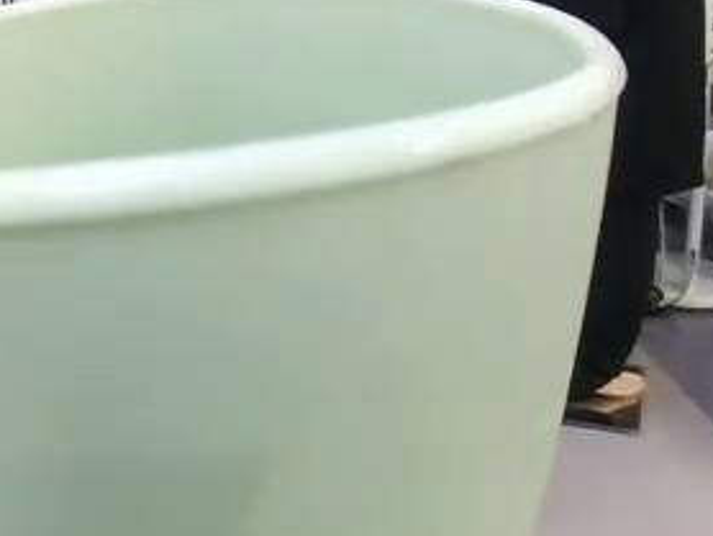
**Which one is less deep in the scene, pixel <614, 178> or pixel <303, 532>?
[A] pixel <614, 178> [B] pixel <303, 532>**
B

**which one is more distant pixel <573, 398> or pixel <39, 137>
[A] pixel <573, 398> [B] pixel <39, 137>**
A

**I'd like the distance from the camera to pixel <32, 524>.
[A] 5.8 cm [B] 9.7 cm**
A

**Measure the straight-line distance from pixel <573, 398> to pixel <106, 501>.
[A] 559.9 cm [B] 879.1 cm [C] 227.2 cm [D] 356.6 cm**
C

